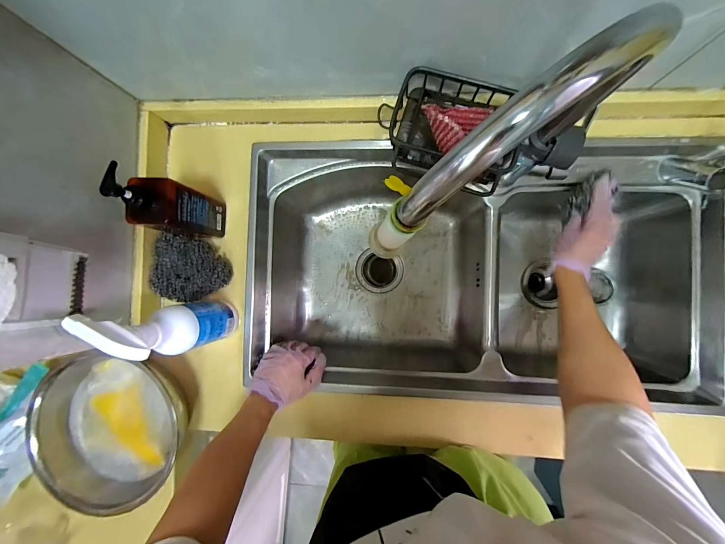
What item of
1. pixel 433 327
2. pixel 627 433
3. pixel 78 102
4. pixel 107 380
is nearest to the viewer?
pixel 627 433

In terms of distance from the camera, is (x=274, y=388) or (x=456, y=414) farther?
(x=456, y=414)

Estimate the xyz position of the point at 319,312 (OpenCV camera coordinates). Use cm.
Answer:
(-9.8, 9.4, 74.2)

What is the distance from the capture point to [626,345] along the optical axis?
63.0 cm

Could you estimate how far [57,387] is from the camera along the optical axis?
525 millimetres

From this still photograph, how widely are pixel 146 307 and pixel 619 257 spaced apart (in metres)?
0.887

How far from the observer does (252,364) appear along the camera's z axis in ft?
1.826

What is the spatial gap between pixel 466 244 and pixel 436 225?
0.272 ft

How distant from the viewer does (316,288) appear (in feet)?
2.455

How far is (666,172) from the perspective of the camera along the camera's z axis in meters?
0.516

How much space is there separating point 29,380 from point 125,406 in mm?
161

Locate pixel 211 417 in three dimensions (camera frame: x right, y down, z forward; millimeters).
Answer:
(-263, 254, 564)

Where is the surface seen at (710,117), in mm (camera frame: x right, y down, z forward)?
(539, -239, 496)

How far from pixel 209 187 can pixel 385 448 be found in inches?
22.99

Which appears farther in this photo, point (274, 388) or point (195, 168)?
point (195, 168)

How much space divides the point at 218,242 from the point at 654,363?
0.805 m

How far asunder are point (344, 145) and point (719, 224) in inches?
23.66

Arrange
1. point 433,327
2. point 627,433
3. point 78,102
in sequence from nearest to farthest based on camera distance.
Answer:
point 627,433 < point 78,102 < point 433,327

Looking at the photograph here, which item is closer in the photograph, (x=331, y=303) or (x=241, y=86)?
(x=241, y=86)

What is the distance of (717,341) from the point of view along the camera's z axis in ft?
1.597

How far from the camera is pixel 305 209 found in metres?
0.732

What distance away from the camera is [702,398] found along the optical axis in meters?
0.498

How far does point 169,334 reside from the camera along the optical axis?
0.423m
